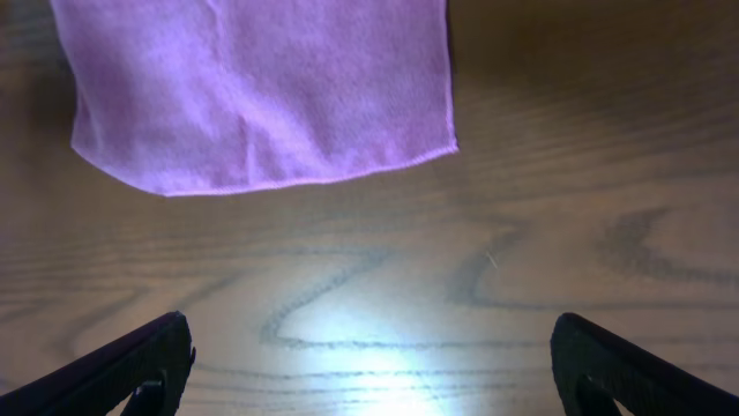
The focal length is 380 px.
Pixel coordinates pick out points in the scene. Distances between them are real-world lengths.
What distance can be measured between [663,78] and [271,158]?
23.6 cm

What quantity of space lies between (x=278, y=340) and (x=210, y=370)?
0.206 ft

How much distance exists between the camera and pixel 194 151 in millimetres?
263

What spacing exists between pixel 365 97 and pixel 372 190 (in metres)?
0.059

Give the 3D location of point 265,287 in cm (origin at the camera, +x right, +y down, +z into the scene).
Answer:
(-7.1, 5.7, 26.4)

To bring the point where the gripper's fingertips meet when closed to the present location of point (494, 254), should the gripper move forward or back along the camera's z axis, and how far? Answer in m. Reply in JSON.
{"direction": "forward", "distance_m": 0.133}

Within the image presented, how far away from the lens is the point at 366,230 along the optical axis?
0.805 ft

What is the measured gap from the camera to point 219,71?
9.80 inches

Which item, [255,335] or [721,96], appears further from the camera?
[255,335]

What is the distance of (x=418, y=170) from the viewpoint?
23.6cm

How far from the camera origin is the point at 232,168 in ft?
0.854

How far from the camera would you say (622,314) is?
0.700 feet

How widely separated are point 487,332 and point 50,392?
0.217m

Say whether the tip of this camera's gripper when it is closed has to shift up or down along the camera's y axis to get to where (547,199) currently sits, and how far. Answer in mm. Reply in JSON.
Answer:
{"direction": "up", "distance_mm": 39}

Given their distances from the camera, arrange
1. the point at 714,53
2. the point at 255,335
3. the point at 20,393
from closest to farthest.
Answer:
1. the point at 20,393
2. the point at 714,53
3. the point at 255,335

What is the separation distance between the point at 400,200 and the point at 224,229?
0.422 feet

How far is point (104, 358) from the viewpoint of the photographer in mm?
72

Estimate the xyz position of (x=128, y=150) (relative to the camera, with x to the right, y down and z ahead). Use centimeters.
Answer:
(-17.1, -4.0, 26.8)

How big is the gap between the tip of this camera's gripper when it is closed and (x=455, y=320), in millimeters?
156

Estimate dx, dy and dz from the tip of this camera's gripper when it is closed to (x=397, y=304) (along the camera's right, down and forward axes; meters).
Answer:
(0.021, 0.029, 0.148)

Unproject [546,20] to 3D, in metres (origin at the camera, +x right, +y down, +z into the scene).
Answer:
(0.104, -0.107, 0.215)

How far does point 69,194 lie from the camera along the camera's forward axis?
299mm

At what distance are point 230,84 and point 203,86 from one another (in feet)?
0.066

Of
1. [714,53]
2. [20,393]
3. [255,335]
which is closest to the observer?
[20,393]

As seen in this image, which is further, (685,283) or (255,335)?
(255,335)

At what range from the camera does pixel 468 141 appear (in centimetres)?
22.8

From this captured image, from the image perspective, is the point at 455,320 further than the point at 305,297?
No
